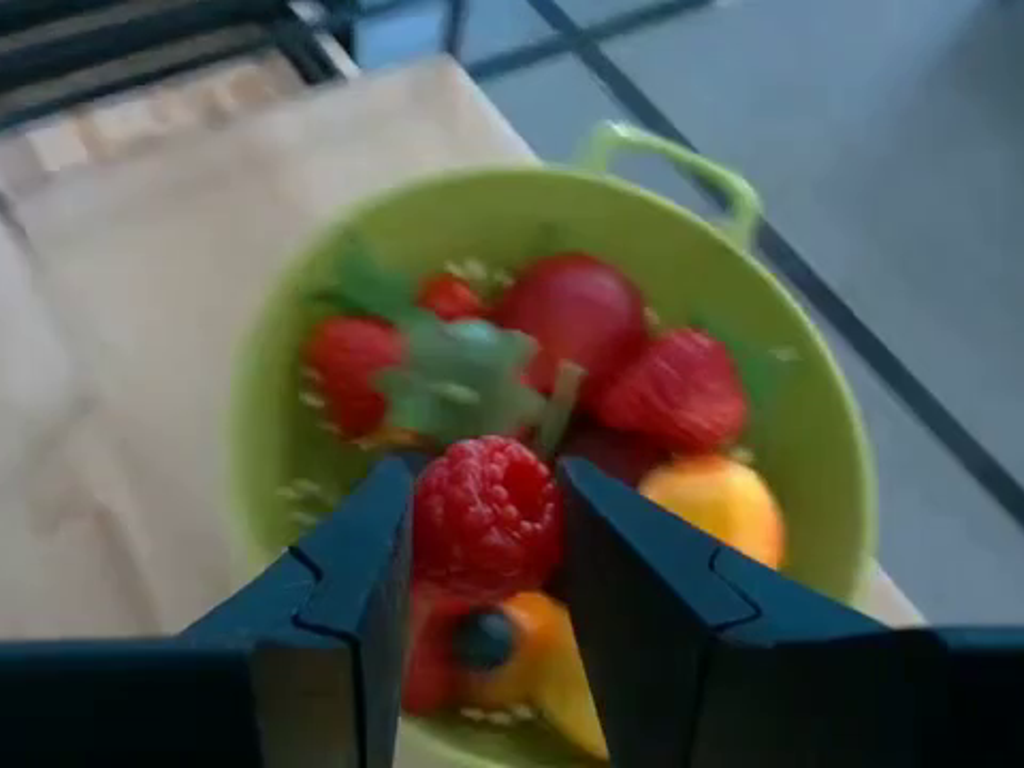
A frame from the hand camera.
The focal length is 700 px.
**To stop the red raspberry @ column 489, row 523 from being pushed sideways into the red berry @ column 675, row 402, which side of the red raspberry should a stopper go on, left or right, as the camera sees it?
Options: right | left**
right

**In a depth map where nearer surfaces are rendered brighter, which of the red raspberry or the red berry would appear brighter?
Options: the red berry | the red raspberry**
the red raspberry

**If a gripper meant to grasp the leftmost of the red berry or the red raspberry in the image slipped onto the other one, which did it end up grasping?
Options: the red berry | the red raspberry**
the red berry

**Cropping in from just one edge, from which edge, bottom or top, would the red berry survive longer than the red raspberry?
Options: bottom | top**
bottom

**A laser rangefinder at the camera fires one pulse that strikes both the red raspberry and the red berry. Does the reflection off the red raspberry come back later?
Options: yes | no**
no

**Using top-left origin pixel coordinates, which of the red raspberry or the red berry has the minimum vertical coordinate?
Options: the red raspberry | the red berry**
the red berry

